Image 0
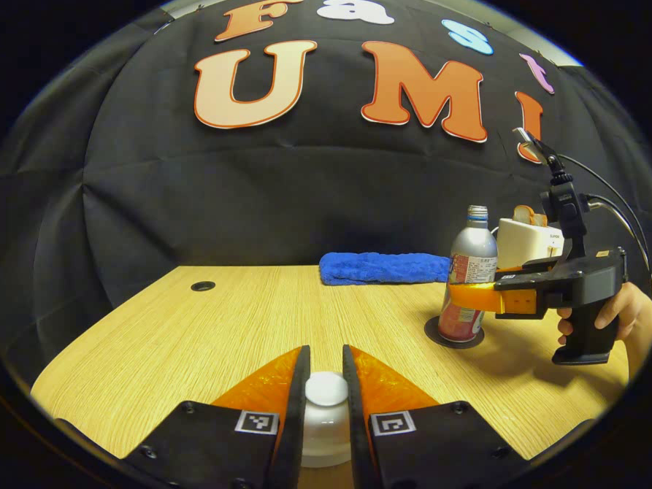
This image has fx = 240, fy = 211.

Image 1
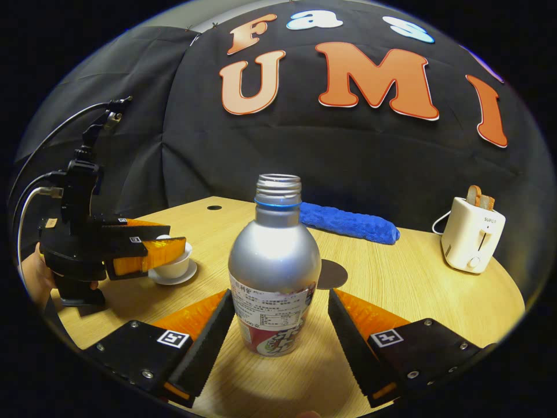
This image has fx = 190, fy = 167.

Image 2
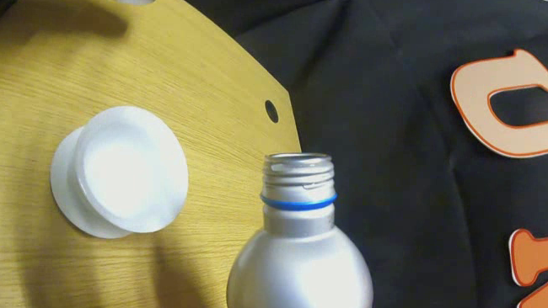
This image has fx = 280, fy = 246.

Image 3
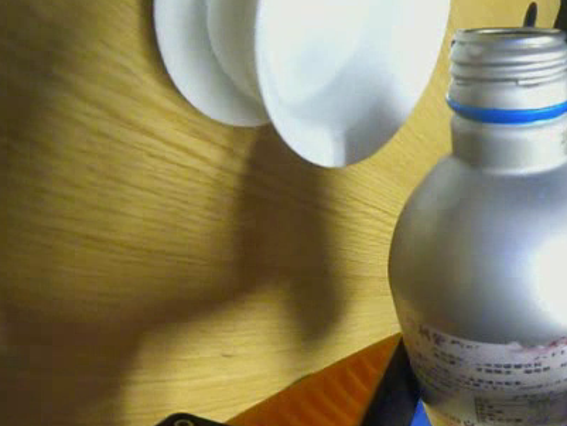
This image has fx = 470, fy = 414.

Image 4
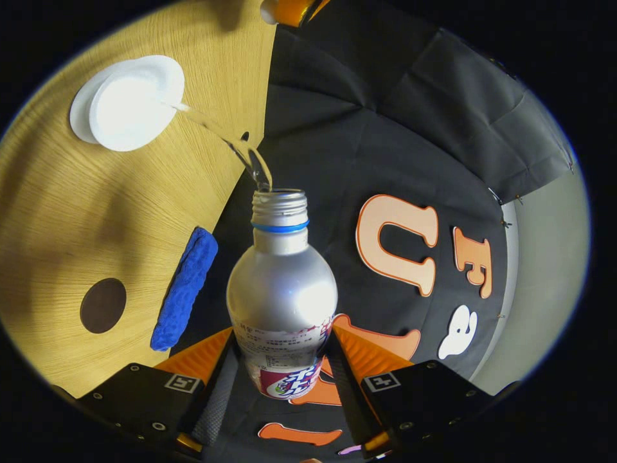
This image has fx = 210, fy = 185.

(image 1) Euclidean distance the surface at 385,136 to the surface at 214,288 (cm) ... 50.6
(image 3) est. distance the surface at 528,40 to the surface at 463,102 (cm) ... 1.8
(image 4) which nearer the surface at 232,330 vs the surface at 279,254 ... surface at 279,254
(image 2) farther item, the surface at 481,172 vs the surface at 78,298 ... surface at 481,172
